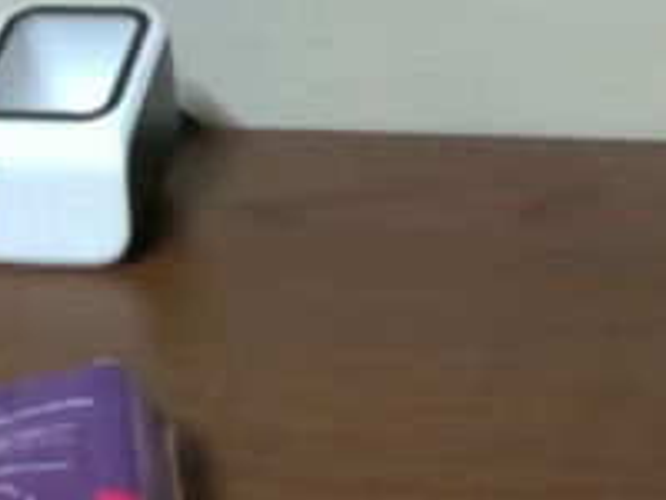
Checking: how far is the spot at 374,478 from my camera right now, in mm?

361

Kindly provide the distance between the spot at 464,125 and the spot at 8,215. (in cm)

25.4

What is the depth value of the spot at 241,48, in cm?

61.2

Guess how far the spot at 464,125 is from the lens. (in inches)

24.0

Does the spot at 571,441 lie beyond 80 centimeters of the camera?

Nope

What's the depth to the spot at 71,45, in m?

0.525

